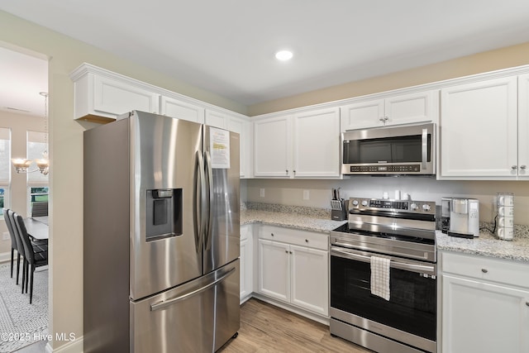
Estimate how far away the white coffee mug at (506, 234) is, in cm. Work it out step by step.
Opposite edges: (496, 233), (513, 233)
True span ≈ 13.2 cm
Apparent span = 513 - 496 = 17 px
Focal length ≈ 240 px
Depth = focal length · true span / apparent span = 240 · 13.2 / 17 = 186.4 cm
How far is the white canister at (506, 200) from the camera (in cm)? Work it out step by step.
Opposite edges: (496, 199), (513, 199)
True span ≈ 13.2 cm
Apparent span = 513 - 496 = 17 px
Depth = focal length · true span / apparent span = 240 · 13.2 / 17 = 186.4 cm
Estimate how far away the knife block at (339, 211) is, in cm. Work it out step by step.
Opposite edges: (341, 198), (341, 220)
True span ≈ 24.6 cm
Apparent span = 220 - 198 = 22 px
Depth = focal length · true span / apparent span = 240 · 24.6 / 22 = 268.4 cm
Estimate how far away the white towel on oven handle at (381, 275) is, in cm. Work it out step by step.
Opposite edges: (380, 257), (379, 297)
True span ≈ 32.4 cm
Apparent span = √((380 - 379)² + (297 - 257)²) = 40 px
Depth = focal length · true span / apparent span = 240 · 32.4 / 40 = 194.4 cm
